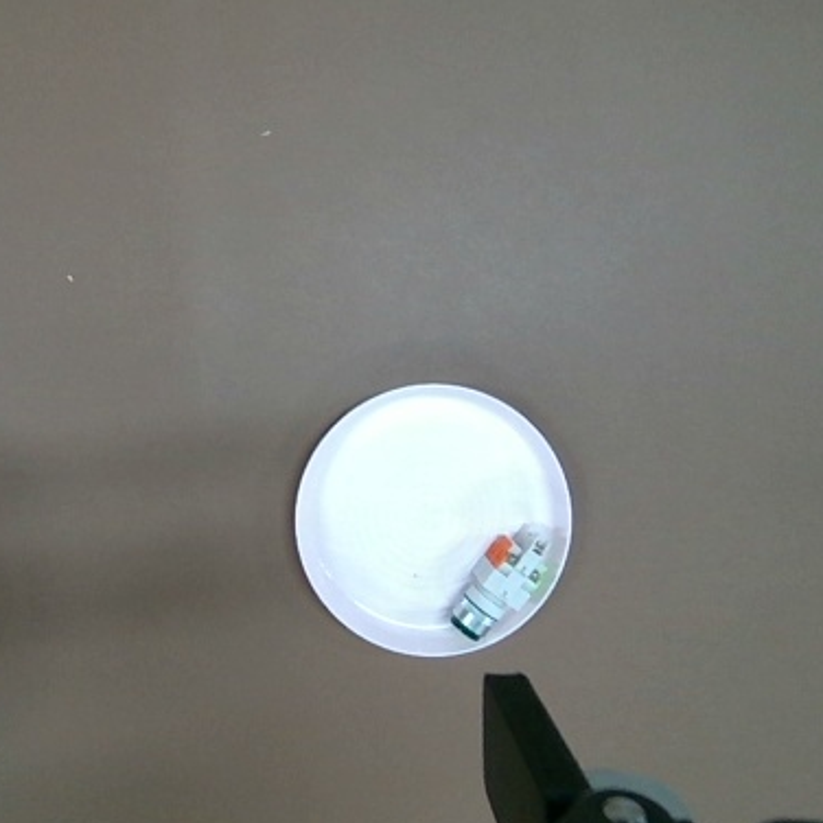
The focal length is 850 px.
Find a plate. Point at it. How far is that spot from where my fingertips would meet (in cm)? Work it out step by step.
Where the fingertips would meet: pixel (233, 692), depth ≈ 16.4 cm
Plate: pixel (432, 469), depth ≈ 58.2 cm
Ahead = object depth - fingertip depth = 58.2 - 16.4 = 41.8 cm
Right of the fingertips ≈ 10.9 cm
Down from the fingertips ≈ -0.1 cm
Distance = √(ahead² + right² + down²) = √(41.8² + 10.9² + (-0.1)²) = 43.2 cm
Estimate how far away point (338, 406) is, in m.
0.586
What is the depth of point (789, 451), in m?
0.576
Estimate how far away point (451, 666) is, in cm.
59.0
